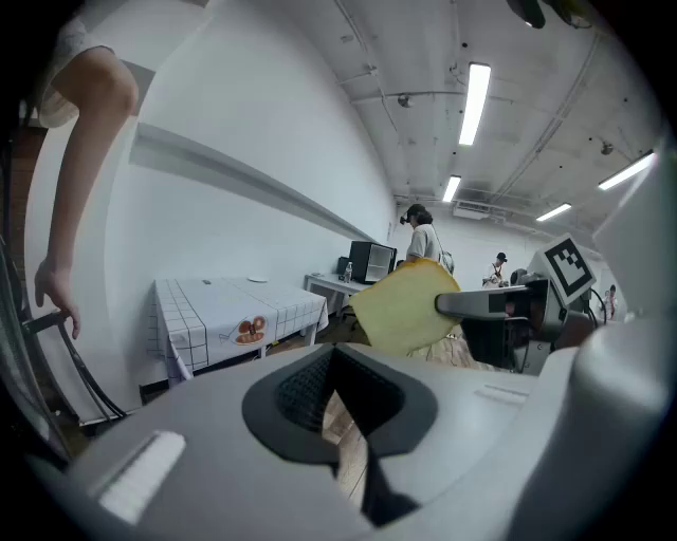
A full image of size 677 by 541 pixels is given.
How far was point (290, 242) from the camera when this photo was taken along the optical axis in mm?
1374

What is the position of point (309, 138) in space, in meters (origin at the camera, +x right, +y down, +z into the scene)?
(-0.223, -1.025, 1.054)

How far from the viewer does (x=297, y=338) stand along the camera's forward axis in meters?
1.78

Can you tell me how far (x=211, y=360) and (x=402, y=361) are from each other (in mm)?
614

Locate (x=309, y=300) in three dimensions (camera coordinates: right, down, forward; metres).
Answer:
(-0.157, 0.184, 0.871)

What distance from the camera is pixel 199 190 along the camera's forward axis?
2.131ft

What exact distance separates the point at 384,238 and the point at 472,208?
9.337 feet

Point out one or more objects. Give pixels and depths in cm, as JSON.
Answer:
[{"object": "small pale plate", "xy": [258, 279], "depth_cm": 105.4}, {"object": "bread", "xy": [407, 308], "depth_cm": 20.0}]

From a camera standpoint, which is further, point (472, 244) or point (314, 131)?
point (472, 244)

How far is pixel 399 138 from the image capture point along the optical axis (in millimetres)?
2208

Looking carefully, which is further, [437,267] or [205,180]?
[205,180]

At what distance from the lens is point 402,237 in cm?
491.4

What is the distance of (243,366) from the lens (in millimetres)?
72

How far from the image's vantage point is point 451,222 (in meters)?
4.42

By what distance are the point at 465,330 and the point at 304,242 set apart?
149.7cm

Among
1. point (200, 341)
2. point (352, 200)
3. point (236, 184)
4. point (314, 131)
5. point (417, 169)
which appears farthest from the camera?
point (417, 169)

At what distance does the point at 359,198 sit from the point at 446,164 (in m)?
2.22

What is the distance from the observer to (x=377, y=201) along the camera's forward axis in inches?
113.30
